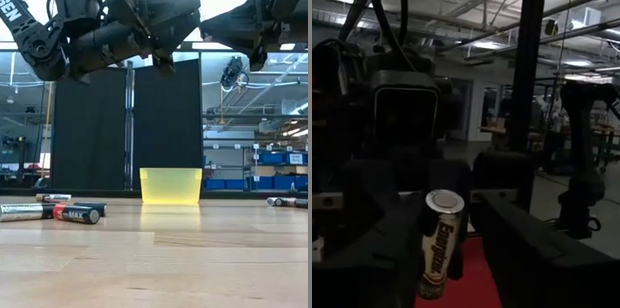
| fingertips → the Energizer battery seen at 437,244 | 1.7cm |
